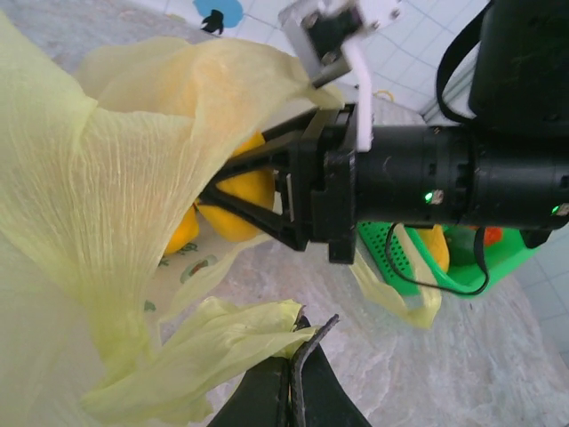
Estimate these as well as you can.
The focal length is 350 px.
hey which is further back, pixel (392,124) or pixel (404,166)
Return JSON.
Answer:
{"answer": "pixel (392,124)"}
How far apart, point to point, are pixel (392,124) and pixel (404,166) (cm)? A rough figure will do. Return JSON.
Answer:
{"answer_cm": 67}
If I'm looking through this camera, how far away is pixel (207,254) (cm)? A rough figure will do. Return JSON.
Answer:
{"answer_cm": 36}
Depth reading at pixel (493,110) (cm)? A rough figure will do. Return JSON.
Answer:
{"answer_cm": 15}
